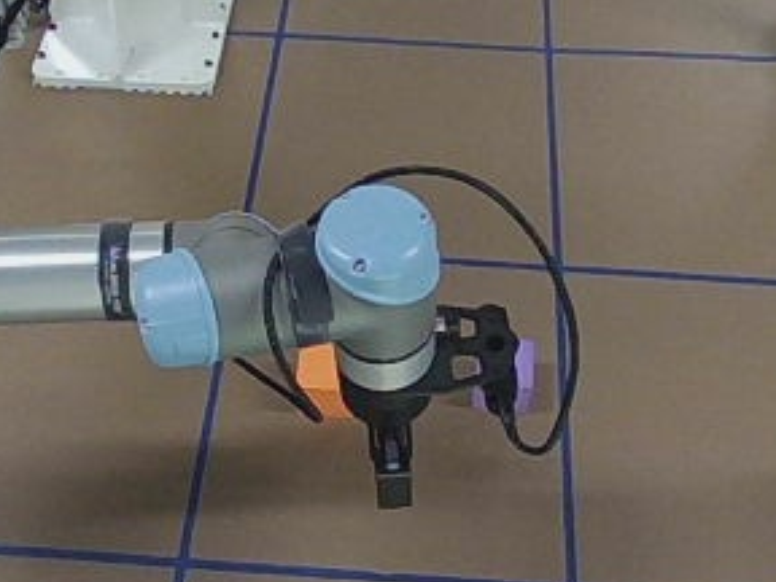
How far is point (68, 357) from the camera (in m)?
1.16
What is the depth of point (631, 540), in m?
1.03
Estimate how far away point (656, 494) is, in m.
1.06
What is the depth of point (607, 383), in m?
1.14
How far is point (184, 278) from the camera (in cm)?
61.8
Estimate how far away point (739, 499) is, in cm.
106.0
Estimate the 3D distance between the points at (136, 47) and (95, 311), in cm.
77.3
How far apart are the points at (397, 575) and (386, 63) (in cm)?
75.3
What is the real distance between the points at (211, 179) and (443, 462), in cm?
49.8
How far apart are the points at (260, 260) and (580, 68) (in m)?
0.95
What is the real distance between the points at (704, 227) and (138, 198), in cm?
73.1
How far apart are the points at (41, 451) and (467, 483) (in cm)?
46.5
